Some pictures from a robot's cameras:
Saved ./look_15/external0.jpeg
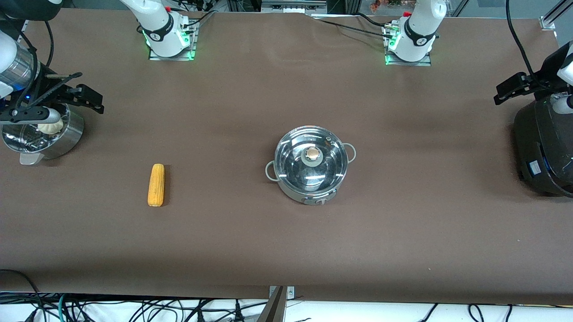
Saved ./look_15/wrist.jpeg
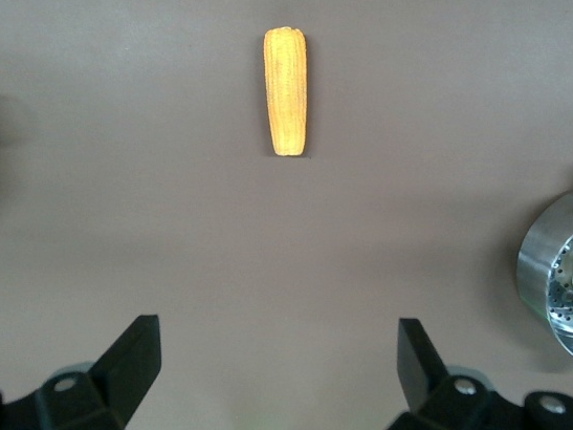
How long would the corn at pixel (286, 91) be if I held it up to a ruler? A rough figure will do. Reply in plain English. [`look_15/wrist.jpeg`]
It comes to about 15 centimetres.
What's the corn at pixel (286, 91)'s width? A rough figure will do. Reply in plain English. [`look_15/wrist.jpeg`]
Something like 5 centimetres.
